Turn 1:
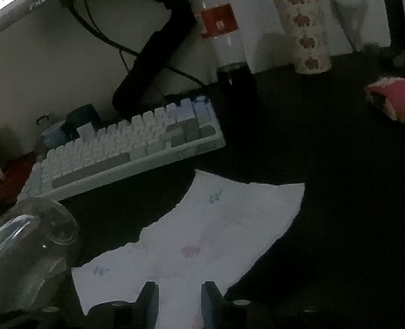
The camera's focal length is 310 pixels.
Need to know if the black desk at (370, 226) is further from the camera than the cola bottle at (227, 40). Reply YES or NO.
NO
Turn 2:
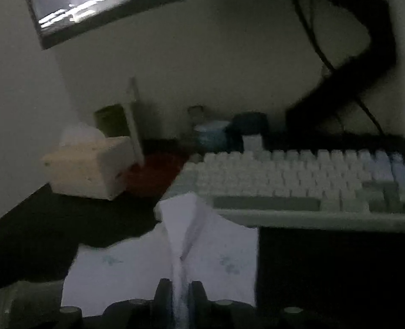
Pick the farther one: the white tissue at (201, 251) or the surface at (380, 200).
the surface at (380, 200)
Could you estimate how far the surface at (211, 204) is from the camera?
roughly 0.35 m
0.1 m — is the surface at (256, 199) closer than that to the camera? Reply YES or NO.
NO
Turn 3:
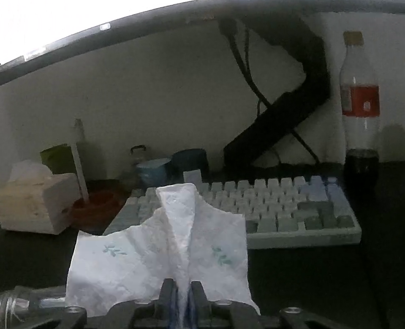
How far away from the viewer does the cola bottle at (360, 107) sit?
roughly 0.41 m
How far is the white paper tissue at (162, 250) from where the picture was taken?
roughly 0.15 m
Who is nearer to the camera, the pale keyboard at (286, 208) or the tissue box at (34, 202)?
the pale keyboard
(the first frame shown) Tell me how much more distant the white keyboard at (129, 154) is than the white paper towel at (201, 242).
roughly 0.15 m
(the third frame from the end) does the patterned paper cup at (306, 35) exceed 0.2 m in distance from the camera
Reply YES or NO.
YES
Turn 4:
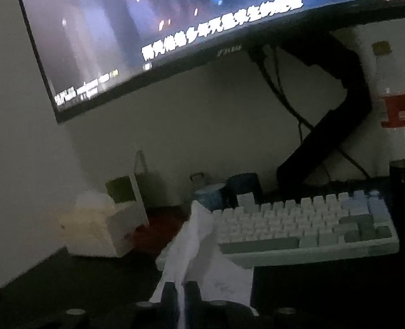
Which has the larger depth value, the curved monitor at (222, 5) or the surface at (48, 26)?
the surface at (48, 26)
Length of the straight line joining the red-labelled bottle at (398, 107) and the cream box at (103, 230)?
roughly 0.49 m
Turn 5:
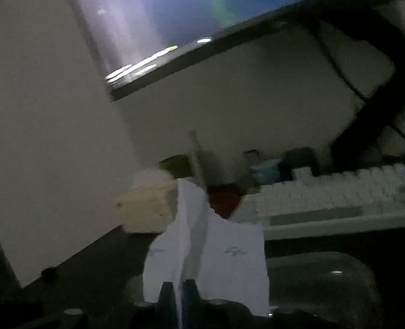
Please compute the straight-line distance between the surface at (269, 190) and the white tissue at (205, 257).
roughly 0.34 m
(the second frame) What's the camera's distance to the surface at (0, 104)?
roughly 0.76 m
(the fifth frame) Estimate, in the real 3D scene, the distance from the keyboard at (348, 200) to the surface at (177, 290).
roughly 0.31 m
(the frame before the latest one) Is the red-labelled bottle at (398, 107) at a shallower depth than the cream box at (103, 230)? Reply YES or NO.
YES
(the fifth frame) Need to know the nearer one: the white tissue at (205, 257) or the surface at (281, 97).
the white tissue at (205, 257)
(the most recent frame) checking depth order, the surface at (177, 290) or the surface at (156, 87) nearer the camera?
the surface at (177, 290)
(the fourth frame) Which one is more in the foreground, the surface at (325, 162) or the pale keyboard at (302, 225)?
the pale keyboard at (302, 225)
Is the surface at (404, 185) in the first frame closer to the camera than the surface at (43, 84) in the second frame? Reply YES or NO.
YES
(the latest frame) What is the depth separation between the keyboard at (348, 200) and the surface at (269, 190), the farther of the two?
roughly 0.11 m
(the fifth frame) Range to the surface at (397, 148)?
roughly 0.52 m
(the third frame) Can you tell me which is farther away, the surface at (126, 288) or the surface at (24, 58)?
the surface at (24, 58)
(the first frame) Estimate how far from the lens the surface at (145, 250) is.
roughly 0.25 m
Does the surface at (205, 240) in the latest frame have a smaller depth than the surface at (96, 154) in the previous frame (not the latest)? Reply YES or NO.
YES
